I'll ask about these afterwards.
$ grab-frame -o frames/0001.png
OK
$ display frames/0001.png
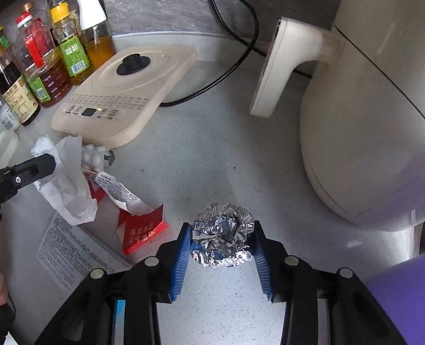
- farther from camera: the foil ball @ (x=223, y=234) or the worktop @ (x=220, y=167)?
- The worktop sits farther back.
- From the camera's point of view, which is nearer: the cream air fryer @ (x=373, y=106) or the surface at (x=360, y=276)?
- Should be the cream air fryer @ (x=373, y=106).
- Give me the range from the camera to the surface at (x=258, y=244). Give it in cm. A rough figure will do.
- Somewhere near 10 cm.
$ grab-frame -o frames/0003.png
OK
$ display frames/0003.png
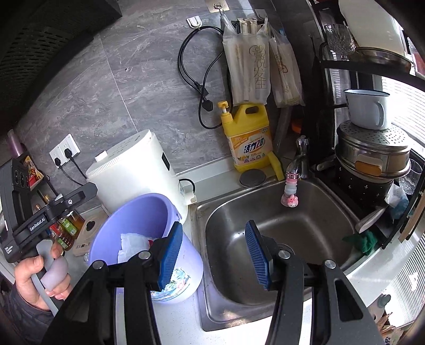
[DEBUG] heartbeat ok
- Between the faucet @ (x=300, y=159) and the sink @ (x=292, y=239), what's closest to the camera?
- Looks like the faucet.
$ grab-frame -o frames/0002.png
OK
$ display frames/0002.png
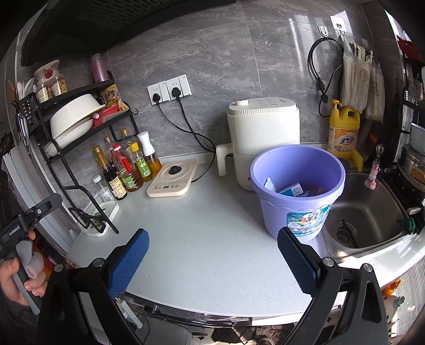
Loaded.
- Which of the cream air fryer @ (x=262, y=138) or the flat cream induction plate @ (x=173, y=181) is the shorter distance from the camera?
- the cream air fryer
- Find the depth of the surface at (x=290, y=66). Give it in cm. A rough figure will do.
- Maybe 43 cm.
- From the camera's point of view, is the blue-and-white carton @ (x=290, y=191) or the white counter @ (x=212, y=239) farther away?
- That would be the white counter.
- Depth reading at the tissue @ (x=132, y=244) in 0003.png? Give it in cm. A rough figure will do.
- Estimated at 32 cm.
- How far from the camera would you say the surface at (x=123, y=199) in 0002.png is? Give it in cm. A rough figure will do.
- It's 64 cm away.
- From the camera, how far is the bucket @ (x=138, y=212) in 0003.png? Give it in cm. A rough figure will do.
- Depth: 32 cm.
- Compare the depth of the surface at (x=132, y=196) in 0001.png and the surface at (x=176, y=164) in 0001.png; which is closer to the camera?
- Closer: the surface at (x=132, y=196) in 0001.png
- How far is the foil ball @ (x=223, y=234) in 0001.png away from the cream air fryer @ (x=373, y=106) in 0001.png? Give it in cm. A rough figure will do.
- Roughly 12 cm.
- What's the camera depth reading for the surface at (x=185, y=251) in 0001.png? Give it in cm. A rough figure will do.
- Its depth is about 10 cm.
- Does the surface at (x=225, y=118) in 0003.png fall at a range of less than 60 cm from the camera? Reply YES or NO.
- YES
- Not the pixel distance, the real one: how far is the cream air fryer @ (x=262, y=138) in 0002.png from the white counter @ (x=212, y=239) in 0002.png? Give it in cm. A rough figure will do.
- About 28 cm.
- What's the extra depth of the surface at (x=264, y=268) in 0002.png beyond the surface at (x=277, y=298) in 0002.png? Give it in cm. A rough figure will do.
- It's 6 cm deeper.
